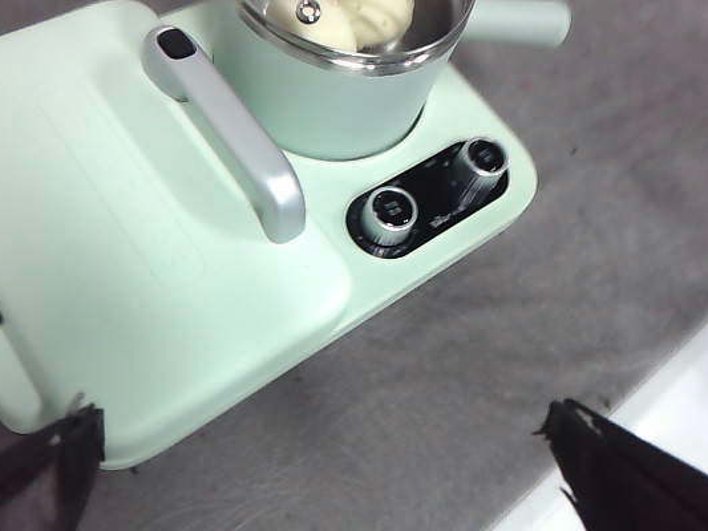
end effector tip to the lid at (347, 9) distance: 309 millimetres
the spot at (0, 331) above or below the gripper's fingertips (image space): above
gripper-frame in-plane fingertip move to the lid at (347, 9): right 9 millimetres; up 94 millimetres
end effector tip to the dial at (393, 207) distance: 264 millimetres
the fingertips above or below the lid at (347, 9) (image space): below
